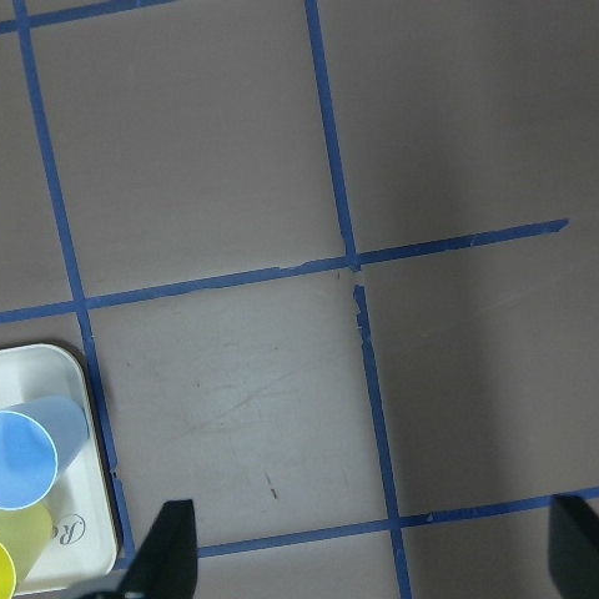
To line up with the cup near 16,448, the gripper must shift left.
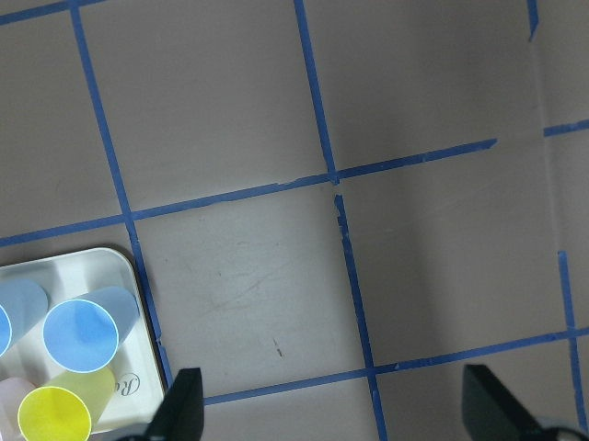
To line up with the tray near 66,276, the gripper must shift left.
